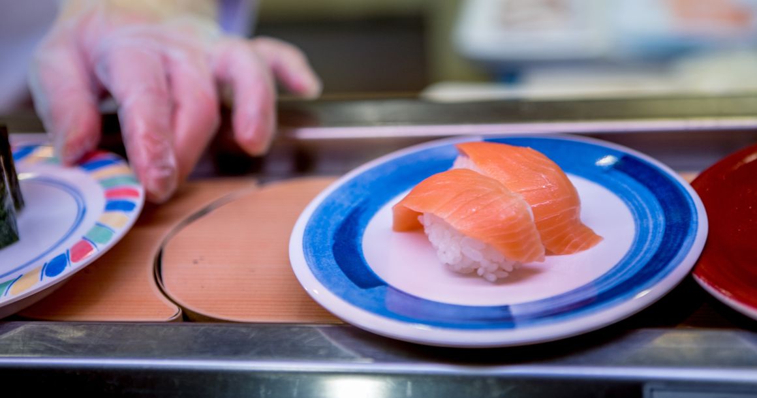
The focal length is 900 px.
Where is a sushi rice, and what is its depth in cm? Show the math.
Pixel: (464, 250)
Edge pixels: (417, 219), (507, 275)
Apparent size = √((507 − 417)² + (275 − 219)²) = 106 px
Real size ≈ 3.8 cm
Distance = focal length × real size ÷ apparent size = 900 × 3.8 ÷ 106 = 32.3 cm
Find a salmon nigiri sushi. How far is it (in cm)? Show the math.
Pixel: (471, 223)
Edge pixels: (406, 196), (543, 254)
Apparent size = √((543 − 406)² + (254 − 196)²) = 149 px
Real size ≈ 5.4 cm
Distance = focal length × real size ÷ apparent size = 900 × 5.4 ÷ 149 = 32.6 cm
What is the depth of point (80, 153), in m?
0.429
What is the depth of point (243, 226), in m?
0.391
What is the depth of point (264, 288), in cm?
34.6
